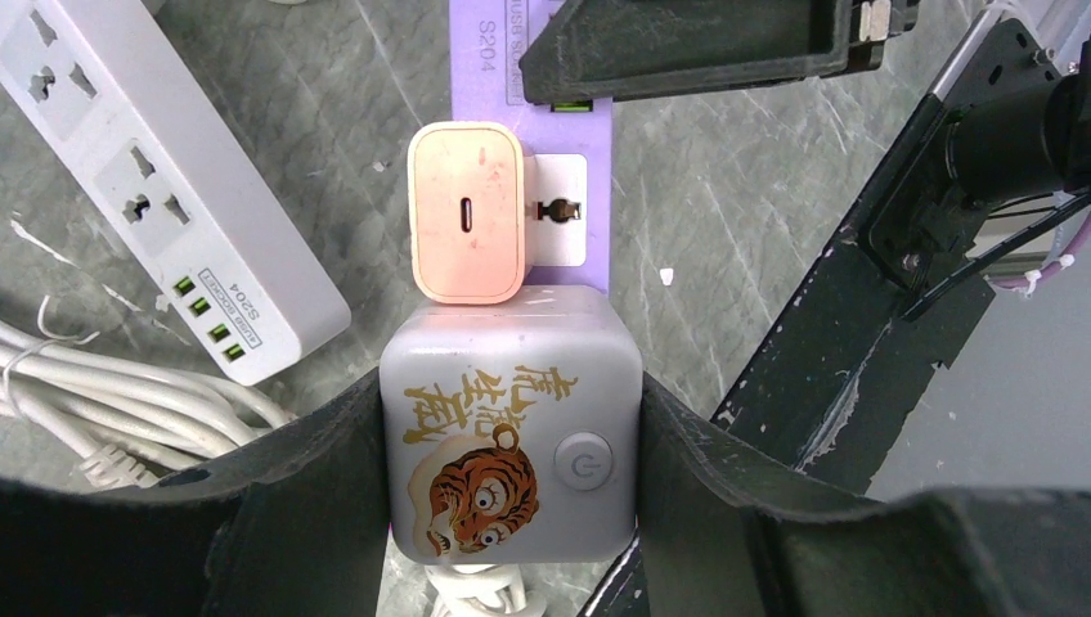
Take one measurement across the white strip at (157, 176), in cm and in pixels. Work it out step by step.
True size ≈ 5.7 cm
Opposite edges: (105, 216), (225, 125)
Size in the image = √((225 − 105)² + (216 − 125)²) = 151 px
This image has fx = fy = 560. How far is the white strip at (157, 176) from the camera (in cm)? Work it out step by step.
Depth = focal length × true size ÷ size in the image = 560 × 5.7 ÷ 151 = 21.1 cm
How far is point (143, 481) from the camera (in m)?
0.228
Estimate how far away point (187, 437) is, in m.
0.218
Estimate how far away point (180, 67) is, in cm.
20.3
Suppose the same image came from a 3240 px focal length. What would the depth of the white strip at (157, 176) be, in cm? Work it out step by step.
Depth = focal length × true size ÷ size in the image = 3240 × 5.7 ÷ 151 = 122.3 cm
